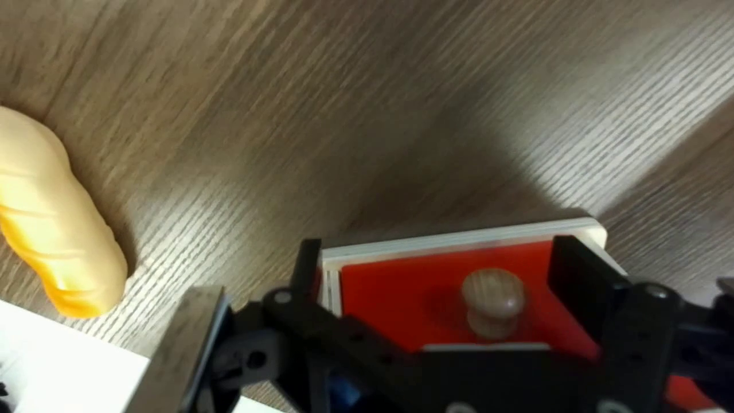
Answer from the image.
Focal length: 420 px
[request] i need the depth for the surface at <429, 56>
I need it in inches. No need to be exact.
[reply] Looks like 6 inches.
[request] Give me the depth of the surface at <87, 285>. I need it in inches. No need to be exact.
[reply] It's roughly 7 inches from the lens.
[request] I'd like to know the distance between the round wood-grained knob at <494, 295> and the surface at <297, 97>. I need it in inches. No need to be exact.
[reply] Around 4 inches, point to point.
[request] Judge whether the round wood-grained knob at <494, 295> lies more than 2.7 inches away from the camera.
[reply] Yes
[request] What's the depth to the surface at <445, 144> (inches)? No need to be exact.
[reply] Looks like 7 inches.
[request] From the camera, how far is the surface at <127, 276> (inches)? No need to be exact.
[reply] The depth is 8 inches.
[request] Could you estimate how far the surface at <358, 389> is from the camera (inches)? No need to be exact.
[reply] It's 3 inches away.
